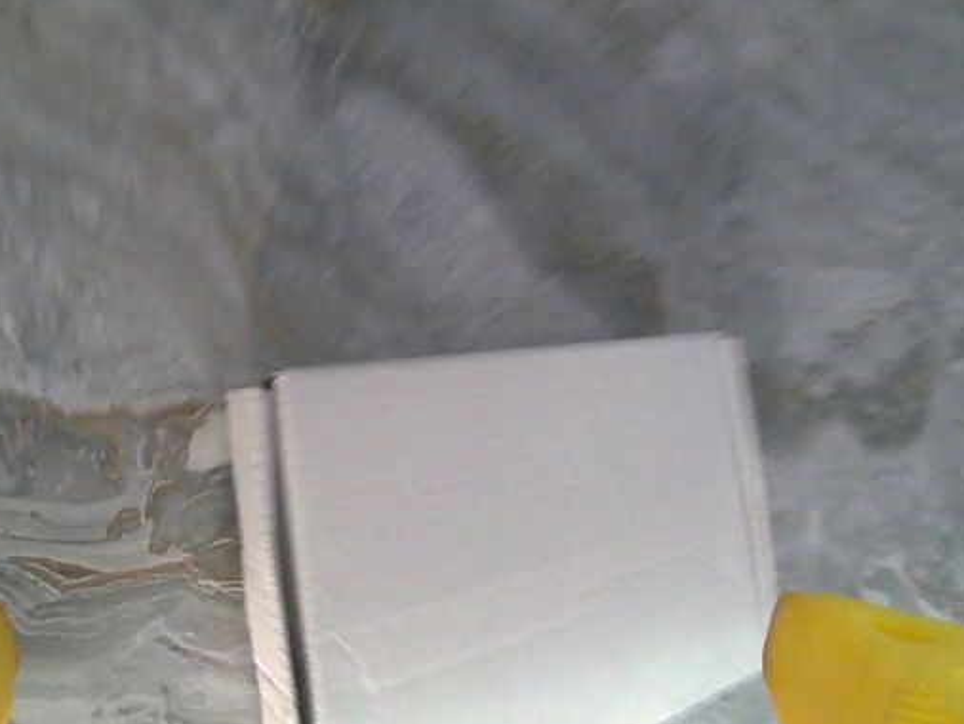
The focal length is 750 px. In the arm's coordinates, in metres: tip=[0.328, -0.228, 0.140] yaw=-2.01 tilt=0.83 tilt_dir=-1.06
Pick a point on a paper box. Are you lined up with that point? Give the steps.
Paper box: pixel (507, 549)
Where the gripper would land if lowered vertically: (132, 572)
Gap right in the picture ≈ 0.099 m
Gap up in the picture ≈ 0.005 m
Picture right, in the arm's axes = (cos(yaw), sin(yaw)) = (cos(-2.01), sin(-2.01)) = (-0.425, -0.905)
Picture up, in the arm's axes = (-sin(yaw), cos(yaw)) = (0.905, -0.425)
Move = gap right × picture right + gap up × picture up = 0.099 × (-0.425, -0.905) + 0.005 × (0.905, -0.425) = (-0.038, -0.092) m
Target = tip + move = (0.328, -0.228) + (-0.038, -0.092) = (0.290, -0.320) m
Distance to move = √((-0.038)² + (-0.092)²) = 0.100 m
Lined up (within 0.02 m)? 0.100 ≥ 0.02, so no
